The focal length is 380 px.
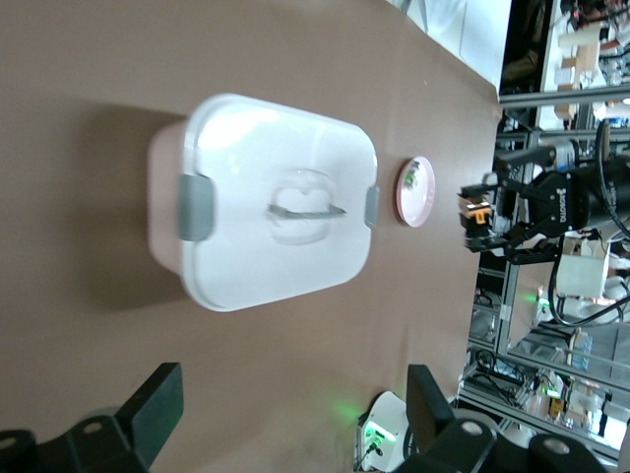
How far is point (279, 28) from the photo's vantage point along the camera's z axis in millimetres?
600

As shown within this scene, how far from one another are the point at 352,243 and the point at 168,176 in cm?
27.6

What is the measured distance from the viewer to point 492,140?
1381 millimetres

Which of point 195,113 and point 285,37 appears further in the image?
point 285,37

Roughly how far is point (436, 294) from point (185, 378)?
0.867 meters

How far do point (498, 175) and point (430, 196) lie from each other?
0.650 meters

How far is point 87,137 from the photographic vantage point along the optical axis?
1.406 feet

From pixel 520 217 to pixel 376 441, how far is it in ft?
2.523

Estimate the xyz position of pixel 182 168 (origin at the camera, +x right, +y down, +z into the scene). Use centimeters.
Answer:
(-13.1, -6.9, 36.8)

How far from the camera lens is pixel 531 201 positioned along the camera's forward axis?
1.303ft

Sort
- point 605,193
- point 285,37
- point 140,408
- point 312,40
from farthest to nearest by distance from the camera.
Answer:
point 312,40, point 285,37, point 605,193, point 140,408

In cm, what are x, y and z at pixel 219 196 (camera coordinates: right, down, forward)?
(-10.1, -4.5, 39.0)

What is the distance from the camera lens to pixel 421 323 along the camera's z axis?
1.168m

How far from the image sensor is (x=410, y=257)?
104.9 centimetres

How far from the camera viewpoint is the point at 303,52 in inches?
25.42

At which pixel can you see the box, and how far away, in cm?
[267, 201], 44.0 cm

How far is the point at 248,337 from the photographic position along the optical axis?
0.653 metres

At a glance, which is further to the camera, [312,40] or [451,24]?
[451,24]

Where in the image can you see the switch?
(477, 214)
